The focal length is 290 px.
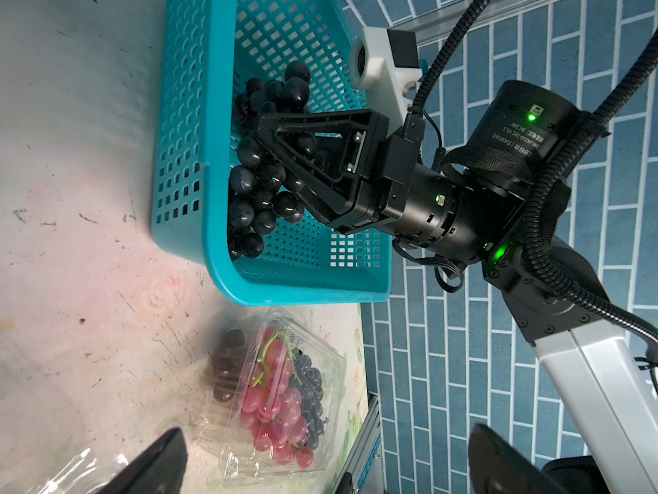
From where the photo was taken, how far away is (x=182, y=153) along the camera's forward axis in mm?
180

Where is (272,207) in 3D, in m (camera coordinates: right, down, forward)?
(-0.045, -0.028, 0.229)

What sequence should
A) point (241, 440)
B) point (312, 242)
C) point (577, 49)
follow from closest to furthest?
point (241, 440) → point (312, 242) → point (577, 49)

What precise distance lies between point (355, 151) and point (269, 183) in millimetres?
66

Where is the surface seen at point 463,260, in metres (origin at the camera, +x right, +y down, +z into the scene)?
(0.106, 0.011, 0.227)

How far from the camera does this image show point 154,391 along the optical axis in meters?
0.213

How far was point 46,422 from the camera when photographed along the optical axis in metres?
0.157

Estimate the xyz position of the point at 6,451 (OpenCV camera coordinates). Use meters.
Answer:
(-0.168, 0.099, 0.142)

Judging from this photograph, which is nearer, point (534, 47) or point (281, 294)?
point (281, 294)

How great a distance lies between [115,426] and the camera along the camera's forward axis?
18.7 cm

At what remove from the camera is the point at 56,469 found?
15.9cm

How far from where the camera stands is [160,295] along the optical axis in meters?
0.220

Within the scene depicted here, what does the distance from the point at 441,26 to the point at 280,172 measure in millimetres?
501

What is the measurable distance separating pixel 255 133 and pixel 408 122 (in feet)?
0.315

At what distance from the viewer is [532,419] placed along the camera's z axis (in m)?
0.570

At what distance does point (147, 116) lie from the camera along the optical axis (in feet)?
0.717

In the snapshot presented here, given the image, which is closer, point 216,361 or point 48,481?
point 48,481

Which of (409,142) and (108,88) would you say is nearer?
(409,142)

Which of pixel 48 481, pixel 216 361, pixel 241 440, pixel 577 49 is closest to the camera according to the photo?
pixel 48 481

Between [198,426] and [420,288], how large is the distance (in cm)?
50.3

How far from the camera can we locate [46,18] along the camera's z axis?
0.171 meters

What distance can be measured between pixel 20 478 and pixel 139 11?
0.934 ft

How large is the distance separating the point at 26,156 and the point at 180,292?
0.120 m
